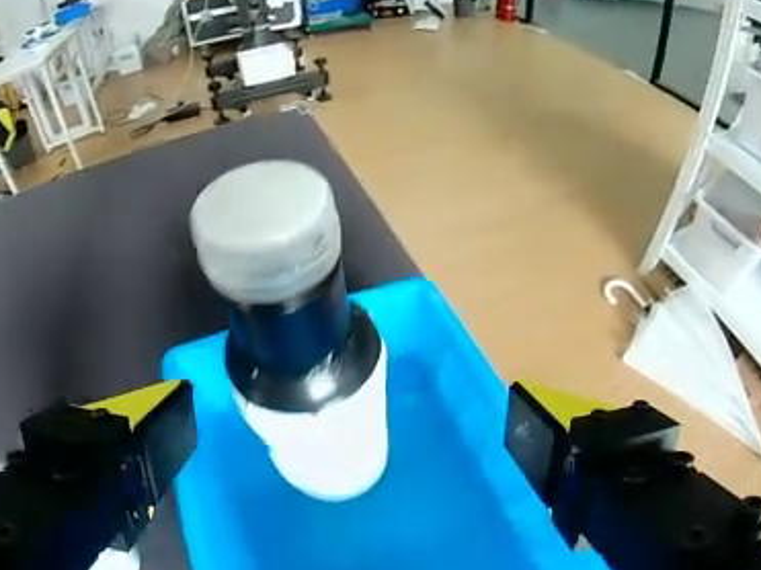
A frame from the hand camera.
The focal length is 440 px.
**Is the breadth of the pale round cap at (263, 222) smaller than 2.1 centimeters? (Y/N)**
N

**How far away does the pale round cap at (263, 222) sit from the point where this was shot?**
approx. 10.7 centimeters

